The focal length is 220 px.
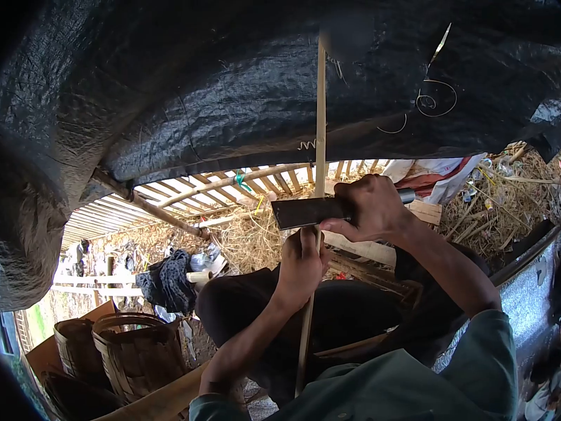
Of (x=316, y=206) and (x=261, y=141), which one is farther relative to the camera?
(x=261, y=141)

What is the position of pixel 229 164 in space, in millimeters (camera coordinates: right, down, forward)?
(-190, -168, 771)

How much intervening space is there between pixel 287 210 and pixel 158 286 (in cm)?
140.4

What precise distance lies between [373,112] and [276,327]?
0.445m

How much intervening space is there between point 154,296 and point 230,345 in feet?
4.262

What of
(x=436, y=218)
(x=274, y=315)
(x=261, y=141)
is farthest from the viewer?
(x=436, y=218)

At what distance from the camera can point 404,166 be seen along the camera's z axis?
95.1 centimetres

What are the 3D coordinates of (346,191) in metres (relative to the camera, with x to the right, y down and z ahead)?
(0.086, -0.025, 0.272)

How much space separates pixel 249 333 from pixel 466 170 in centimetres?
111.3

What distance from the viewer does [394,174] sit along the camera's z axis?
3.406 ft

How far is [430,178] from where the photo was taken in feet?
3.045

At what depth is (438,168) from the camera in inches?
31.45

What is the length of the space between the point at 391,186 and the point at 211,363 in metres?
0.402

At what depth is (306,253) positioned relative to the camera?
25.6 centimetres

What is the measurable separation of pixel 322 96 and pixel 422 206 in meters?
0.792

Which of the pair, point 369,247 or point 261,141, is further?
point 369,247

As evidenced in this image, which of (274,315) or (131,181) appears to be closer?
(274,315)

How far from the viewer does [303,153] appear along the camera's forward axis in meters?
0.695

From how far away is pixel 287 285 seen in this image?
0.252 m

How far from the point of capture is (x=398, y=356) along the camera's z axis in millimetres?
282

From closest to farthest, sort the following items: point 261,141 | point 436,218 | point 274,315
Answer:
point 274,315, point 261,141, point 436,218

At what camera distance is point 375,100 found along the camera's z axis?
0.372m

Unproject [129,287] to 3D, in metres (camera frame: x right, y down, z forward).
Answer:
(-1.417, 0.706, 1.541)
